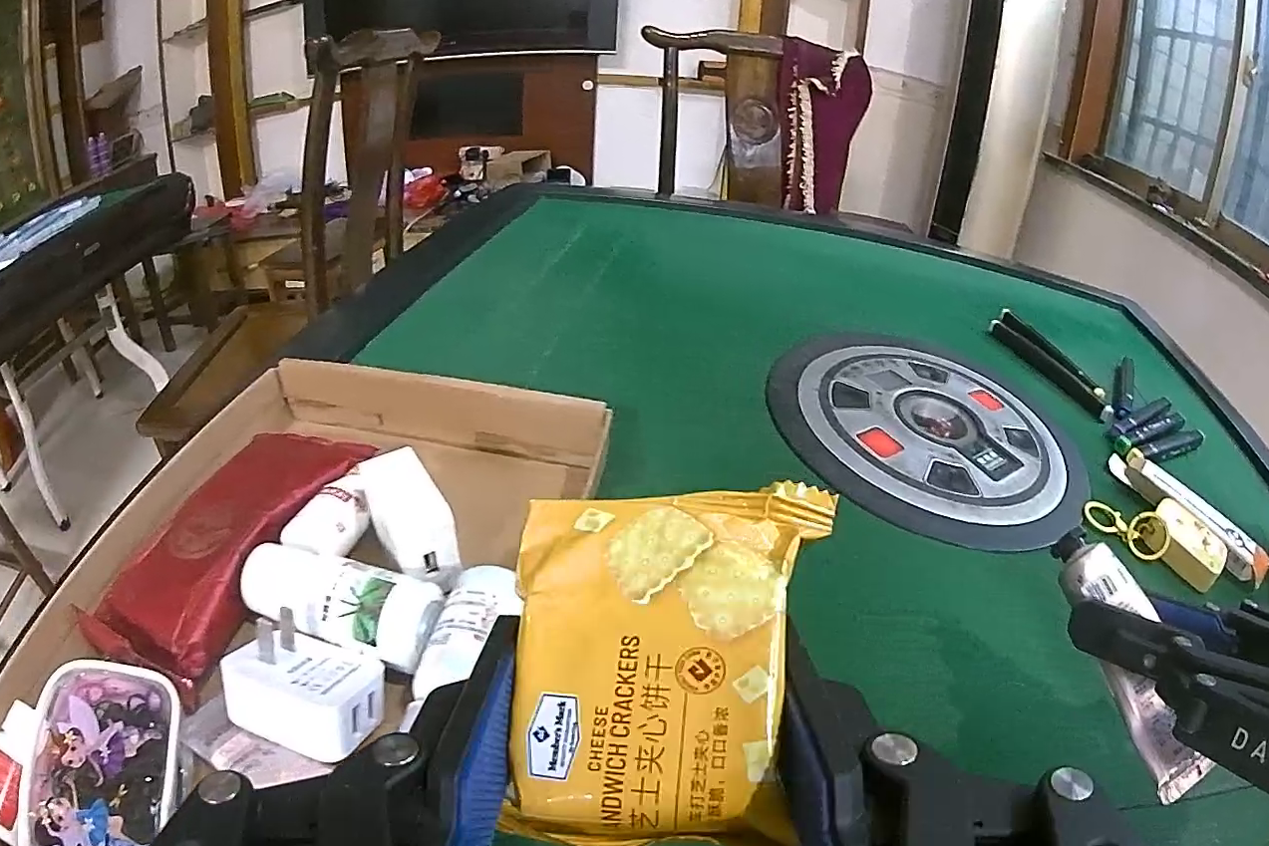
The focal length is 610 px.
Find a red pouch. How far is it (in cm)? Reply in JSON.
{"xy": [173, 612], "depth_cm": 18.2}
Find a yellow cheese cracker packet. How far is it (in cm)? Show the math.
Location: (649, 666)
Opposite edges: (516, 657), (784, 672)
Apparent size = sqrt((784 - 516)**2 + (672 - 657)**2) = 268 px
True size ~ 4.5 cm
Depth = focal length * true size / apparent size = 610 * 4.5 / 268 = 10.2 cm
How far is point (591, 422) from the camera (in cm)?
29.0
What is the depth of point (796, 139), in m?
1.124
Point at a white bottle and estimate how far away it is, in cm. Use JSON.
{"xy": [345, 603], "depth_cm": 18.9}
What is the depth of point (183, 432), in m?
0.763
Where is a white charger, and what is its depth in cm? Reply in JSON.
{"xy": [311, 698], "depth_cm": 15.7}
